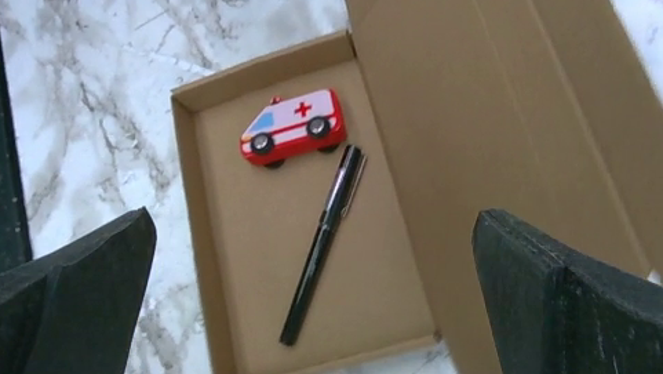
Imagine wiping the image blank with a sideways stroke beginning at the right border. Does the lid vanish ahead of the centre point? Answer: Yes.
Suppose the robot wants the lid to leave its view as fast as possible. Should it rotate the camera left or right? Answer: Left.
